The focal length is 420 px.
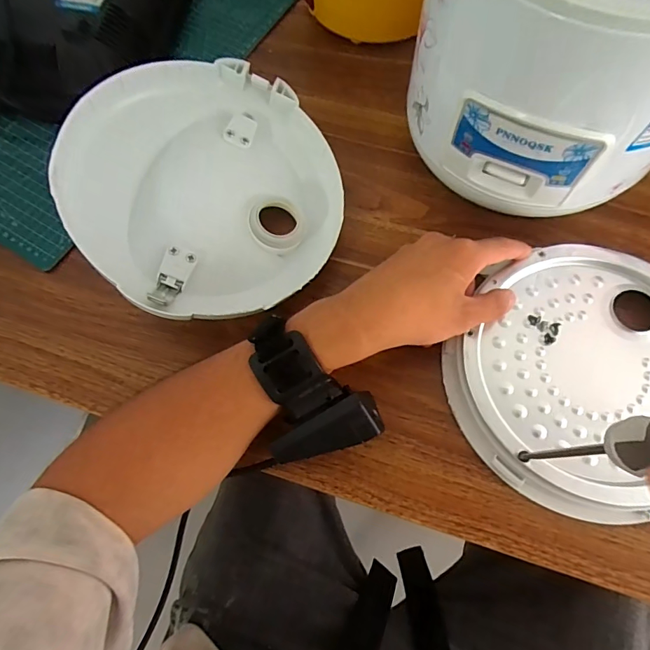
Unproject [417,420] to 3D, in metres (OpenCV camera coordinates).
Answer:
(0.066, 0.069, 0.306)

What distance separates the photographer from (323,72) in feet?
1.426

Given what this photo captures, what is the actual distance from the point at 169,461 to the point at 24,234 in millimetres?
260

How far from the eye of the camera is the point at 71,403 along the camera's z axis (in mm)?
323

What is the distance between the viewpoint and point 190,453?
249 mm

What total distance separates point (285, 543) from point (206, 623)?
0.098m

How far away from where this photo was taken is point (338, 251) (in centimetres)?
35.4

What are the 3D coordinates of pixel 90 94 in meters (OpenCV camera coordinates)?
(-0.169, -0.166, 0.305)

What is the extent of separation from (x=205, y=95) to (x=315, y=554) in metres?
0.441

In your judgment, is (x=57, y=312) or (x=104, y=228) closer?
(x=104, y=228)

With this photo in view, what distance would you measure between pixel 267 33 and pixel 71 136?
26.6 centimetres

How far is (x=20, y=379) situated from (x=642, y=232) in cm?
52.0

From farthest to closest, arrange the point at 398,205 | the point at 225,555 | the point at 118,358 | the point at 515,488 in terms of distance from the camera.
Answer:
the point at 225,555 → the point at 398,205 → the point at 118,358 → the point at 515,488

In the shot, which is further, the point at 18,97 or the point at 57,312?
the point at 18,97

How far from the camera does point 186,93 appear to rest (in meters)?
0.345

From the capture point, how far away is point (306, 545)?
0.432 m

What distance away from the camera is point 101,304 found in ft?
1.134

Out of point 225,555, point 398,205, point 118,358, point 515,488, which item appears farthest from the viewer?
point 225,555

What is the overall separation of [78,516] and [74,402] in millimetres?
110

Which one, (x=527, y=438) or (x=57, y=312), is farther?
(x=57, y=312)

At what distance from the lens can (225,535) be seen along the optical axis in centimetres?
44.3

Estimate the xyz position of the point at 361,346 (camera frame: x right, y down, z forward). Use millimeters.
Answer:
(22, 13, 252)

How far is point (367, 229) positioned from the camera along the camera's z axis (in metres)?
0.364
